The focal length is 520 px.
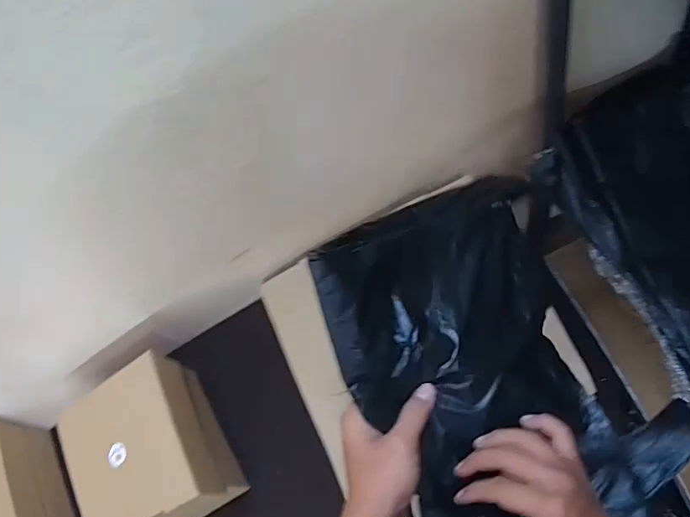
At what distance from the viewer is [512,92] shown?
2.049 ft

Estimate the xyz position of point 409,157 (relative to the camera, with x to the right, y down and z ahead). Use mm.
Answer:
(86, -139, 690)

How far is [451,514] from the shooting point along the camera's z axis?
36.8 cm

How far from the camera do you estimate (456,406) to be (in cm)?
39.8

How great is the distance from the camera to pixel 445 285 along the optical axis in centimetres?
42.4

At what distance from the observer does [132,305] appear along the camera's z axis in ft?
2.202

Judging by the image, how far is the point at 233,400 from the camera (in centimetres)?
77.2

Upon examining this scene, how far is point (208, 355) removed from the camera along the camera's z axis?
791 mm

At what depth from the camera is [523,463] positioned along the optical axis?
0.345 m

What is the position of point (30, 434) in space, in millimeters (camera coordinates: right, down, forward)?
(-579, 290, 766)

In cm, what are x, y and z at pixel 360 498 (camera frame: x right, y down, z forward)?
(0.9, 17.1, 34.1)

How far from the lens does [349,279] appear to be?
0.357m
